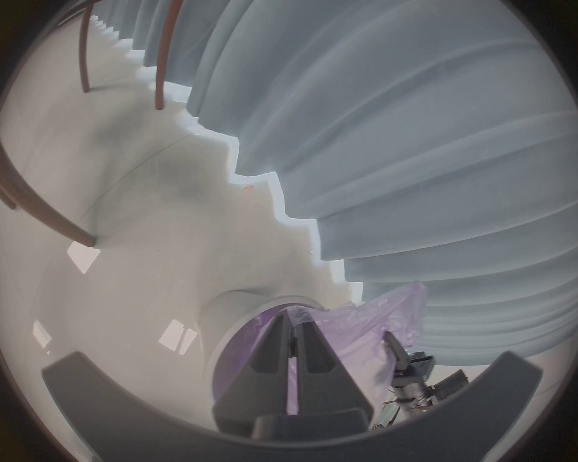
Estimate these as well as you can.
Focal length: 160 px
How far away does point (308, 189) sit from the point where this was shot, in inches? Around 16.4 inches
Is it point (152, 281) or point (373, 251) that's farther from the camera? Point (373, 251)
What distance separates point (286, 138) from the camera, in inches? Around 12.8 inches
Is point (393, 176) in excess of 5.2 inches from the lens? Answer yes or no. Yes
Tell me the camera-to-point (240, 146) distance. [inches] Around 16.5 inches
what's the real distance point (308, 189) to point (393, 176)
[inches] Around 8.5 inches
